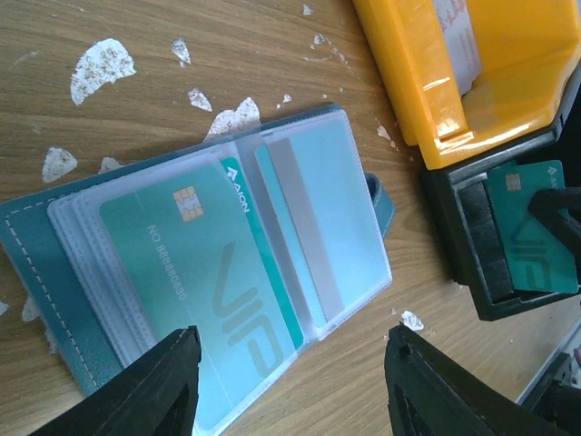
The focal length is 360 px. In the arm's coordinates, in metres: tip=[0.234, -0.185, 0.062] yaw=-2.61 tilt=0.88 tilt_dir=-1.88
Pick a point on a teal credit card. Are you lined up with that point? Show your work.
Teal credit card: pixel (541, 265)
Where the gripper would land if lowered vertically: (212, 327)
Offset right in the image ≈ 0.205 m
Offset up in the image ≈ 0.016 m
Image right, in the arm's axes = (cos(yaw), sin(yaw)) = (cos(-2.61), sin(-2.61)) = (-0.862, -0.507)
Image up, in the arm's axes = (-sin(yaw), cos(yaw)) = (0.507, -0.862)
Move = offset right × image right + offset up × image up = 0.205 × (-0.862, -0.507) + 0.016 × (0.507, -0.862) = (-0.169, -0.118) m
Goal = tip + move = (0.234, -0.185) + (-0.169, -0.118) = (0.065, -0.303) m
Length of the move = √((-0.169)² + (-0.118)²) = 0.206 m
Lined up (within 0.02 m)? 0.206 ≥ 0.02, so no
